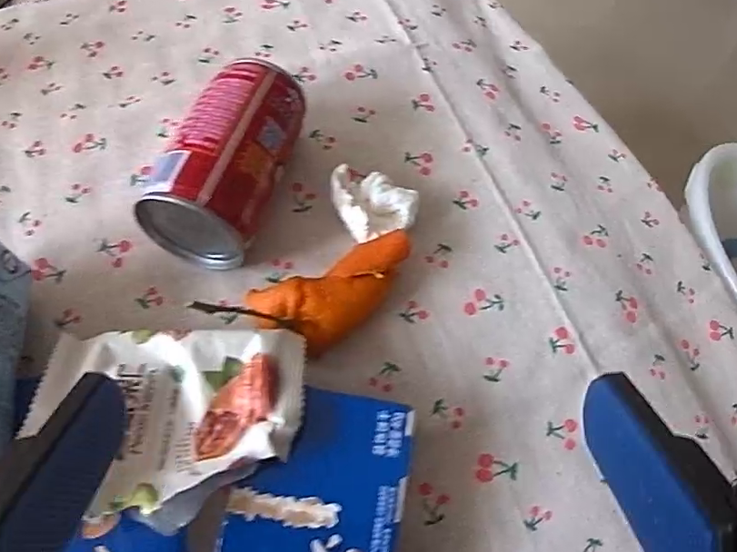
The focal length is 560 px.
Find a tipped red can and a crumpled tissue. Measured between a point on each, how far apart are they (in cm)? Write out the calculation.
Tipped red can: at (231, 162), depth: about 21.9 cm
Crumpled tissue: at (376, 202), depth: about 25.2 cm
Offset in the image plane: about 6.1 cm
Depth offset = 25.2 - 21.9 = 3.3 cm
Straight-line distance = sqrt(offset in the image plane^2 + depth offset^2) = sqrt(6.1^2 + 3.3^2) = 6.9 cm
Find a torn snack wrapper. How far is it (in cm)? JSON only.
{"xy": [194, 416], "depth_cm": 18.3}
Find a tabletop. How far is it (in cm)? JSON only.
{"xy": [522, 162], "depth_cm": 29.5}
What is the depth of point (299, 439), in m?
0.184
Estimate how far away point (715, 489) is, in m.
0.065
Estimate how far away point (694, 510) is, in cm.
6.2
